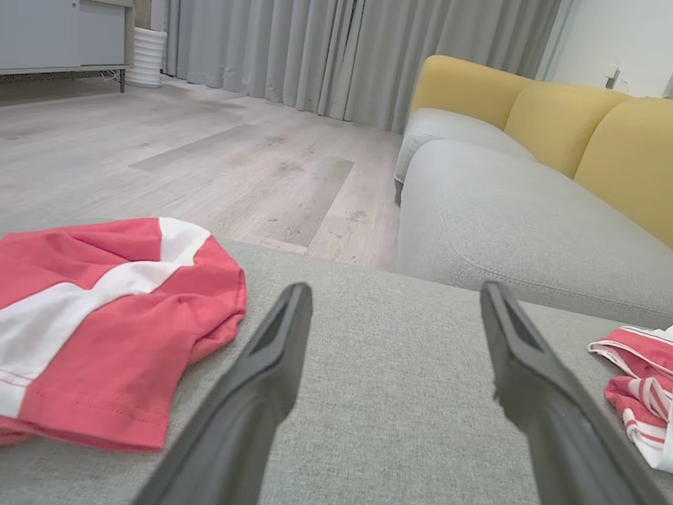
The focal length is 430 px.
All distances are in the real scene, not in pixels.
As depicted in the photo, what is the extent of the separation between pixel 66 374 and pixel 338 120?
346.0cm

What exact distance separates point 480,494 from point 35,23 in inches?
97.51

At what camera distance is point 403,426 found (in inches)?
9.10

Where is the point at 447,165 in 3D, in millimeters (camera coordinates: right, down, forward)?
(296, -231, 1101)

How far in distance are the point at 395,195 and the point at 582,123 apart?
813 mm

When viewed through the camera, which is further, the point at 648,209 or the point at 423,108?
the point at 423,108

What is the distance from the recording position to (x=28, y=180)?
136.5 centimetres

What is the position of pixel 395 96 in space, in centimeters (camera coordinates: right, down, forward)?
(48.8, -128.4, 348.6)

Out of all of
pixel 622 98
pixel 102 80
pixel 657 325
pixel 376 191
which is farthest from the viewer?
pixel 102 80

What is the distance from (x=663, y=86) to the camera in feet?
5.022

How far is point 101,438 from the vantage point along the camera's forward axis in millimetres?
189

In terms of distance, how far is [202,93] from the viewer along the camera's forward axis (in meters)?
3.259

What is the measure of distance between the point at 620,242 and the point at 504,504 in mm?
702

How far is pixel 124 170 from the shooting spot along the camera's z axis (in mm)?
1575

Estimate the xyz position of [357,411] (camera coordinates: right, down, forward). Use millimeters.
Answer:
(12, 90, 238)

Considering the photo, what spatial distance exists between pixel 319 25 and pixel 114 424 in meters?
3.666

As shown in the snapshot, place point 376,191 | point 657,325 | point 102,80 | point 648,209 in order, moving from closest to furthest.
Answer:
point 657,325, point 648,209, point 376,191, point 102,80

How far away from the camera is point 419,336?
317 millimetres

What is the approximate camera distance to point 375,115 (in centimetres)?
355.9

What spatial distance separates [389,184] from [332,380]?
1.904 metres

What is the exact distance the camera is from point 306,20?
10.994ft

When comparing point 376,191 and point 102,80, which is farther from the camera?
point 102,80

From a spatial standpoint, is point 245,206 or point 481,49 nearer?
point 245,206
